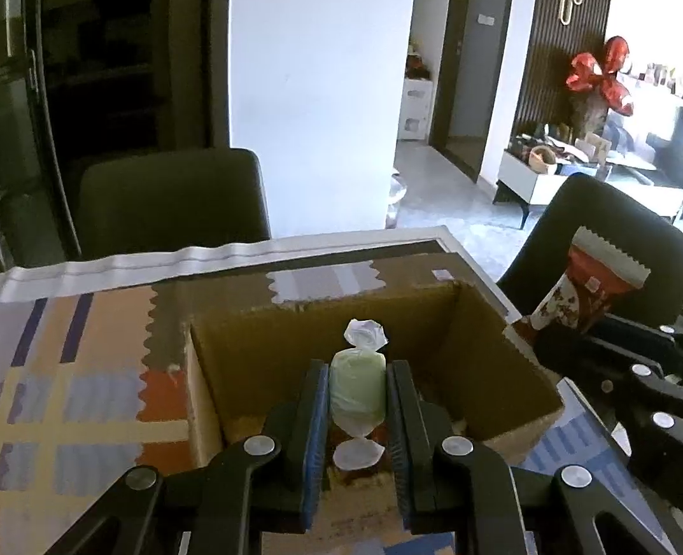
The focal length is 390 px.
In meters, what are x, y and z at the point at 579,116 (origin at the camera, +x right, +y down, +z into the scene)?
(1.617, -1.103, 2.147)

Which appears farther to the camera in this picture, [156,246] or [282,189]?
[282,189]

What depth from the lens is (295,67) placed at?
114.0 cm

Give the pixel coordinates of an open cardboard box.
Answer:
[515,363]

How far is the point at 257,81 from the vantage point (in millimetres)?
1139

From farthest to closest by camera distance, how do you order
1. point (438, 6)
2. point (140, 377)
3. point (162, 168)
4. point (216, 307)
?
point (438, 6)
point (162, 168)
point (216, 307)
point (140, 377)

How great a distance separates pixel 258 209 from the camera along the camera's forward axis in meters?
0.720

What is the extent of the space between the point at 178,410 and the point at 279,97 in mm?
1102

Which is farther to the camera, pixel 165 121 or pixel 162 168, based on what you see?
pixel 165 121

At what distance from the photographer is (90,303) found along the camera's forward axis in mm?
482

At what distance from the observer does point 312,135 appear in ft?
4.271

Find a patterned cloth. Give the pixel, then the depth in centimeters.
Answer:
(44, 414), 33.1 centimeters

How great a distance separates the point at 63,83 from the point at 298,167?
1015 millimetres

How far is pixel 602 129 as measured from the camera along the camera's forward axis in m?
2.199

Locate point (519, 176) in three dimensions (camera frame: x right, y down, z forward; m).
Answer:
(1.105, -0.628, 2.198)

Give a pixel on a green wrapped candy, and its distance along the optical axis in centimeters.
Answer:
[357,391], 11.8 centimeters

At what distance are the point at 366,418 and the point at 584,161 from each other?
104.12 inches

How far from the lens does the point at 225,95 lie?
1137mm

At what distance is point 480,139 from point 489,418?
9.962 feet

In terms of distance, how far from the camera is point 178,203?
2.207 ft
